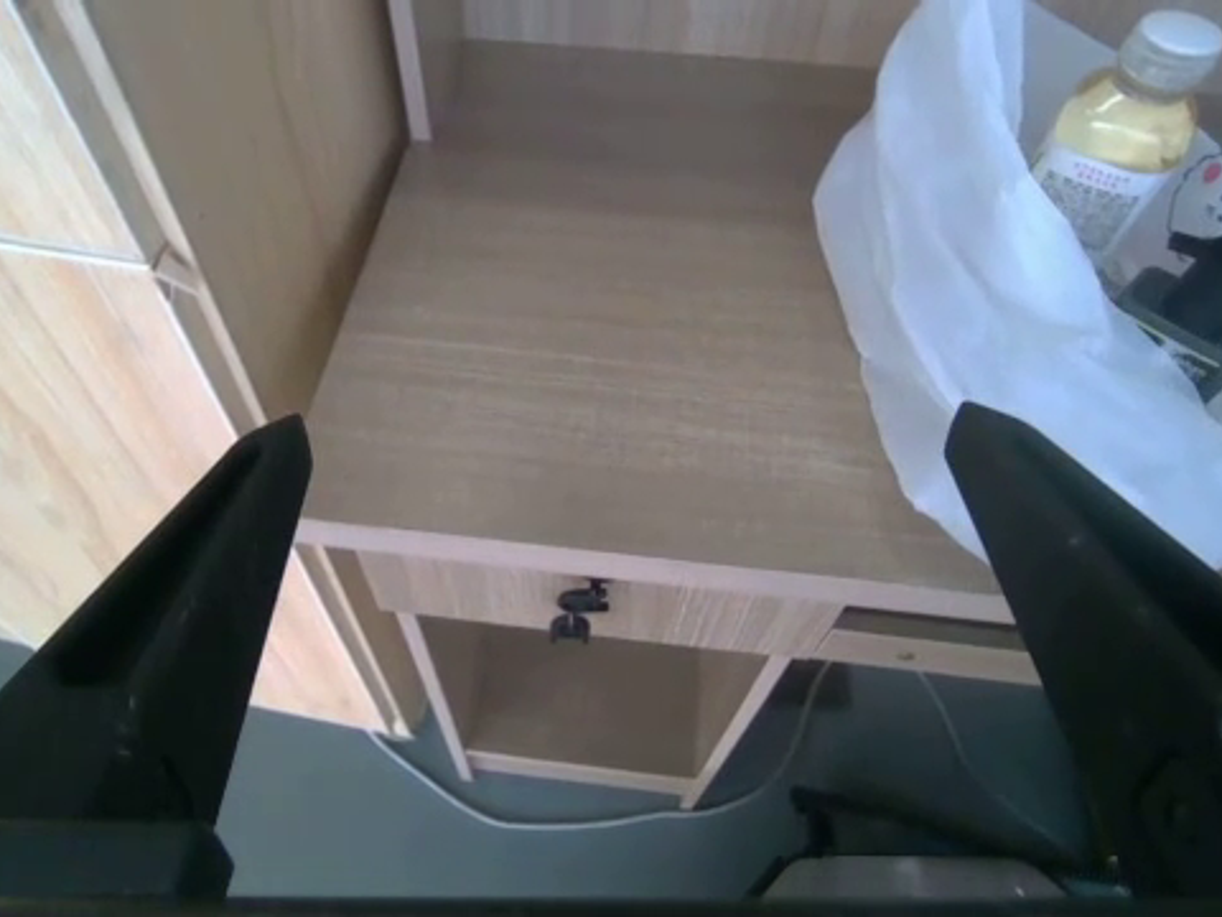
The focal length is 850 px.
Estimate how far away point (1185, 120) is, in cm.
40.6
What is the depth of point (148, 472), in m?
0.561
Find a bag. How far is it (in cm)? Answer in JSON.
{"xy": [986, 322], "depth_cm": 40.7}
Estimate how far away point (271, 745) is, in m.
1.075
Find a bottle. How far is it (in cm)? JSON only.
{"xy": [1111, 154], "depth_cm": 41.9}
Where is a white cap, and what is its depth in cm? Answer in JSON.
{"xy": [1172, 49], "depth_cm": 38.6}
